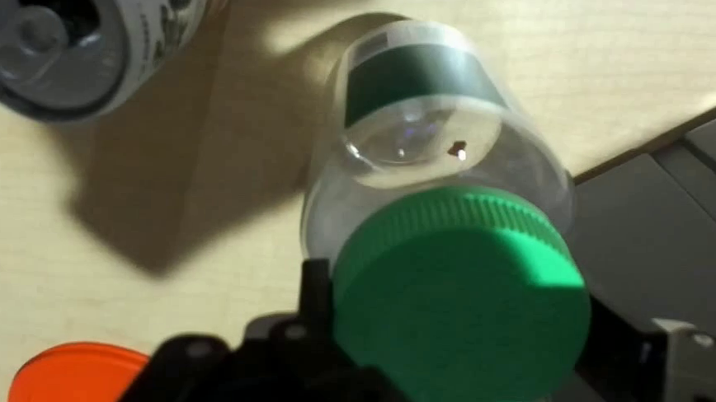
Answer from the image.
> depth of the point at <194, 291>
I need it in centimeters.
Depth: 39.9 centimeters.
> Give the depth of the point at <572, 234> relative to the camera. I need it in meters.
0.319 meters or so.
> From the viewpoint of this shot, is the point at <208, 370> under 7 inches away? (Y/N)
Y.
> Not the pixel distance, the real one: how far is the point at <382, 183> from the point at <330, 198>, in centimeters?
Straight line: 1.7 centimeters.
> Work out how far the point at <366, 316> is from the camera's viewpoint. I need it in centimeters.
Roughly 14.0 centimeters.
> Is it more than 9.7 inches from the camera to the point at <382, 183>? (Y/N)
N.
